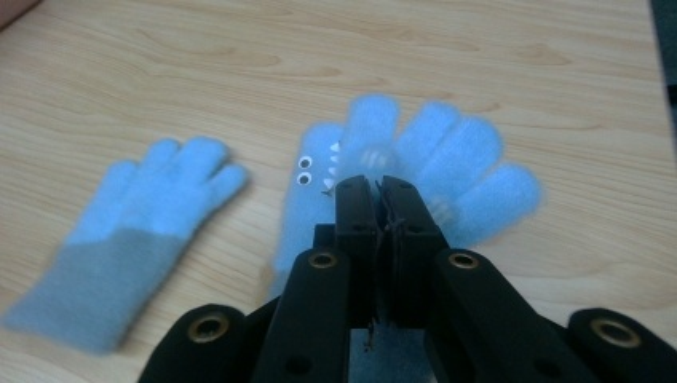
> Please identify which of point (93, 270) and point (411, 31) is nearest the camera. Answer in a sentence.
Weighing point (93, 270) against point (411, 31) for camera distance, the nearer is point (93, 270).
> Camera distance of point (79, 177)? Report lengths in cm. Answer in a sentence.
The z-distance from the camera to point (79, 177) is 22.2 centimetres.
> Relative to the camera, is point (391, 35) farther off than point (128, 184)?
yes
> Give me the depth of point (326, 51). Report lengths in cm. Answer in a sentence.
Measured from the camera, point (326, 51) is 27.8 centimetres away.
